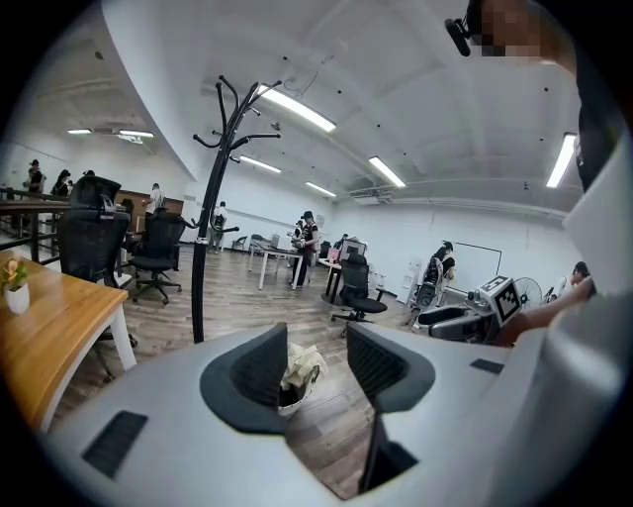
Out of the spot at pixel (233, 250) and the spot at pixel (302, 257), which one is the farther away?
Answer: the spot at pixel (233, 250)
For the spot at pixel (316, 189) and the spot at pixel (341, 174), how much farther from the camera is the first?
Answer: 134cm
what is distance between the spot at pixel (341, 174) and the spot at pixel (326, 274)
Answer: 336cm
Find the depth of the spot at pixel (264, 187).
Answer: 497cm
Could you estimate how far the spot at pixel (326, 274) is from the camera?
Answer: 503cm
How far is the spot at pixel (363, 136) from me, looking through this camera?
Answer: 270cm
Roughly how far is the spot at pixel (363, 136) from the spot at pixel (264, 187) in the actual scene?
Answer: 369cm
